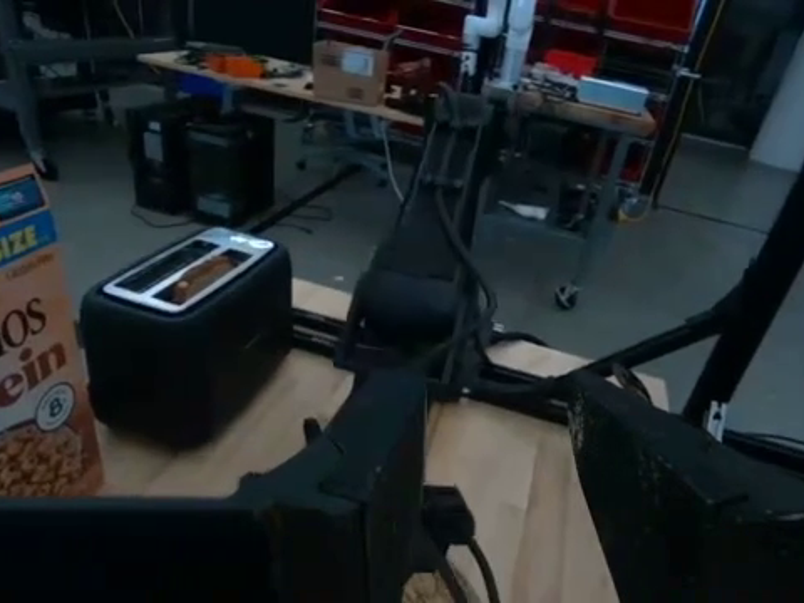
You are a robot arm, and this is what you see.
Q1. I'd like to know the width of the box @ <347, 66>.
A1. 0.37m

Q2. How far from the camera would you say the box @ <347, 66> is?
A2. 2.76m

